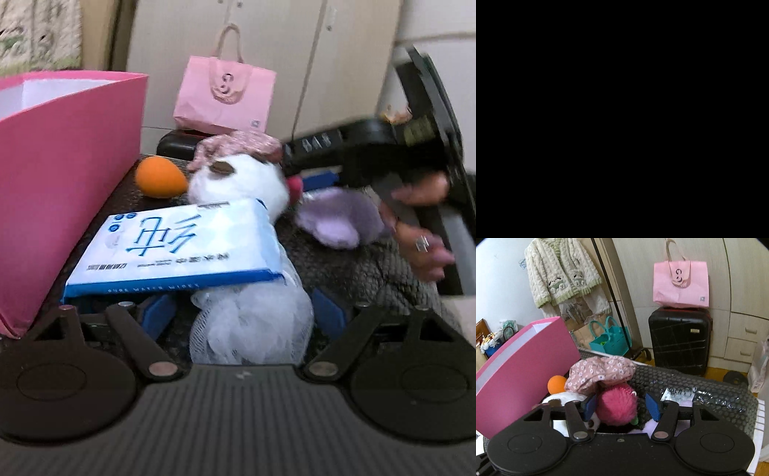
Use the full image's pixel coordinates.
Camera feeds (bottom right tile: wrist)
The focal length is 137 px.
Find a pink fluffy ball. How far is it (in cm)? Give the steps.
Position in the image: (617, 404)
Edge pixels: (616, 426), (617, 384)
Size in the image = √((617 − 616)² + (426 − 384)²) = 42 px
Actual size ≈ 4.7 cm
Distance = focal length × actual size / size in the image = 137 × 4.7 / 42 = 15.3 cm
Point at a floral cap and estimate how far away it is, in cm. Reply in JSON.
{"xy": [600, 371], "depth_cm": 14.7}
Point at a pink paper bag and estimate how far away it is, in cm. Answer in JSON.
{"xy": [681, 283], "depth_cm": 56.8}
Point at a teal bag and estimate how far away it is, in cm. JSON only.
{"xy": [611, 340], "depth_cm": 99.4}
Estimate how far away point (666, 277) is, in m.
0.601
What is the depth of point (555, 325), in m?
0.237
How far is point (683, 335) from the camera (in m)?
0.658
